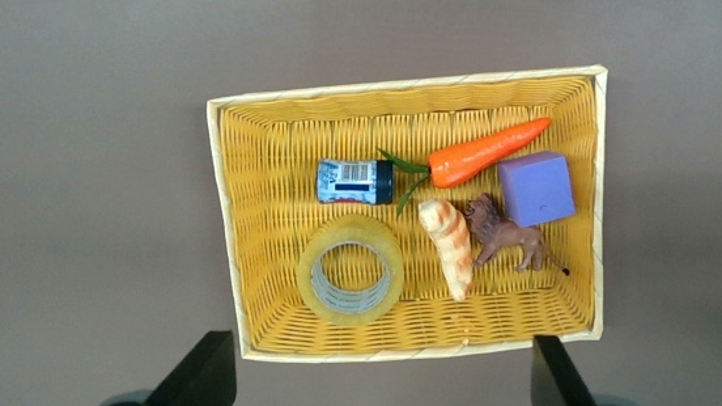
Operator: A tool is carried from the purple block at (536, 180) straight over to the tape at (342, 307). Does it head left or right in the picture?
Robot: left
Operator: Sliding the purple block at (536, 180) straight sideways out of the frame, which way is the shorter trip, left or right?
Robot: right
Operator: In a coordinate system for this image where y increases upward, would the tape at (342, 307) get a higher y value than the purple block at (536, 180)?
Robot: no
